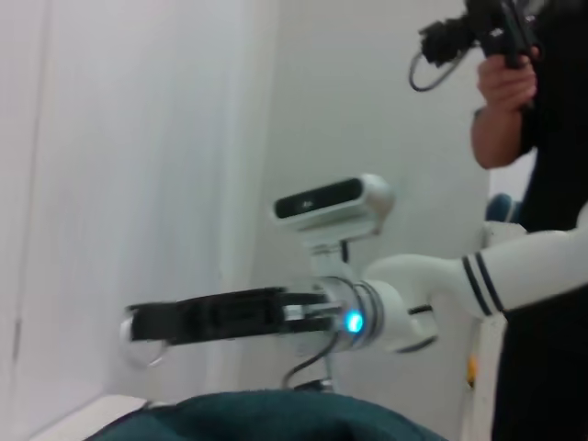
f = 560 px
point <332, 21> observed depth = 142.9 cm
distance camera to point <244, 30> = 117.0 cm
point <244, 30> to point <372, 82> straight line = 40.4 cm
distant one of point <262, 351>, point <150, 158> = point <262, 351>
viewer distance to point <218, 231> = 117.5 cm
